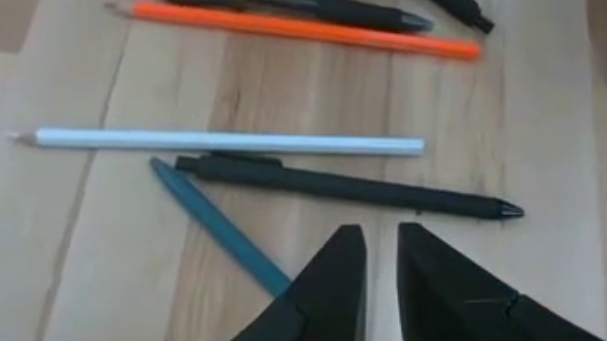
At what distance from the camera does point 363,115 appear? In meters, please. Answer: 0.256
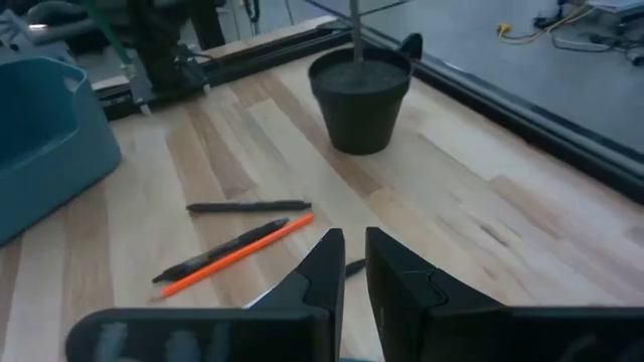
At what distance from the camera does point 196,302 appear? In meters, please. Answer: 0.297
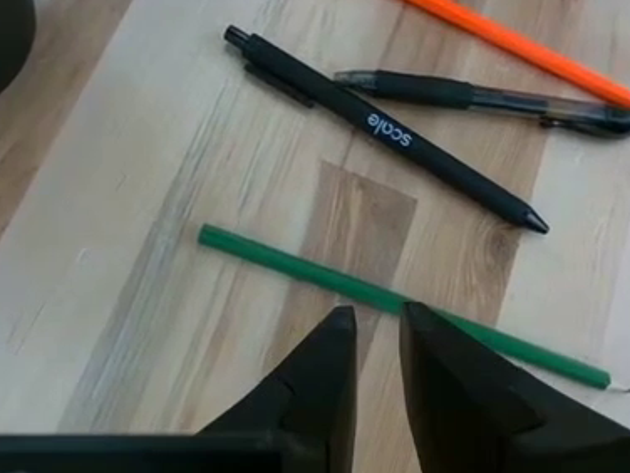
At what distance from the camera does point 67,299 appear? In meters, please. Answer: 0.185
